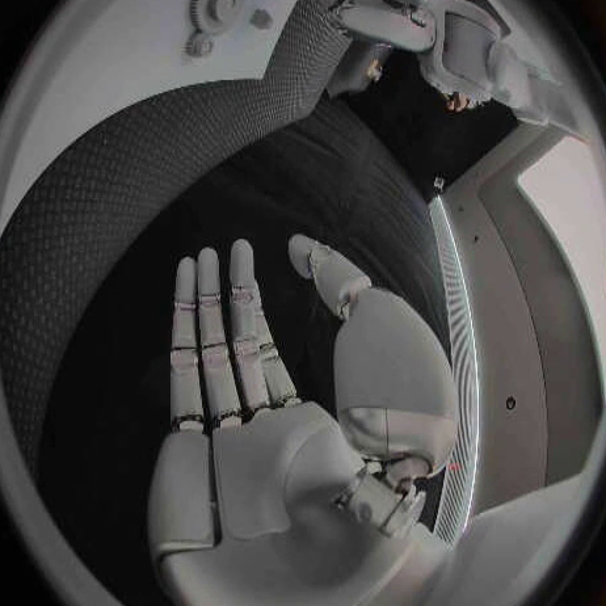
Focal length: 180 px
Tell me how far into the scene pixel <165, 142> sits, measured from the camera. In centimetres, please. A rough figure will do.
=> 13 centimetres
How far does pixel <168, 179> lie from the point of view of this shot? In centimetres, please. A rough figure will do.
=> 18 centimetres
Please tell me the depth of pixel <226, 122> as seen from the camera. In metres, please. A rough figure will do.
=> 0.21 metres
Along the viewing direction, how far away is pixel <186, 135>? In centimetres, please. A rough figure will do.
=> 16 centimetres
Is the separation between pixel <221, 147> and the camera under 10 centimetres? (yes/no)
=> no
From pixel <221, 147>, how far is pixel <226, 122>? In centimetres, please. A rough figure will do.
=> 4 centimetres
